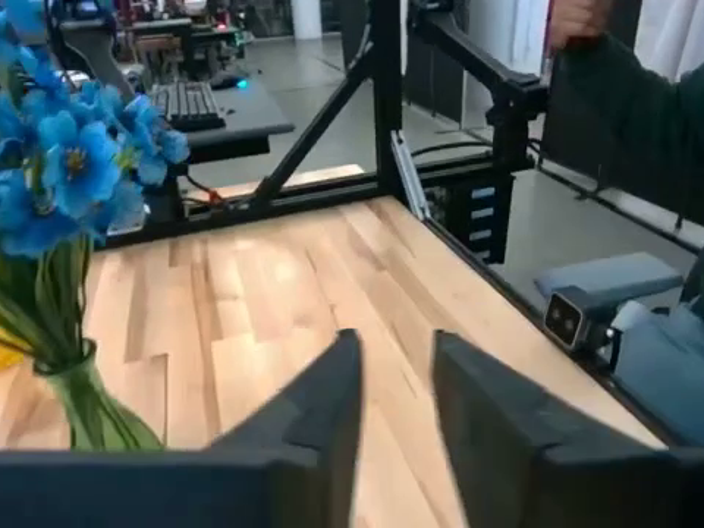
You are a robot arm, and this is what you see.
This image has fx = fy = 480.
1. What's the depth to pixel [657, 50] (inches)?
91.5 in
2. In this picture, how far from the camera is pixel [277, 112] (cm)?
109.3 cm
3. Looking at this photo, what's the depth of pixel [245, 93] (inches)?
51.7 in
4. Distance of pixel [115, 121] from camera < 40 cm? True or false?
true
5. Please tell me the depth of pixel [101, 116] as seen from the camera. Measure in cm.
19.3 cm
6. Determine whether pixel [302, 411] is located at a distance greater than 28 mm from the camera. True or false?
true
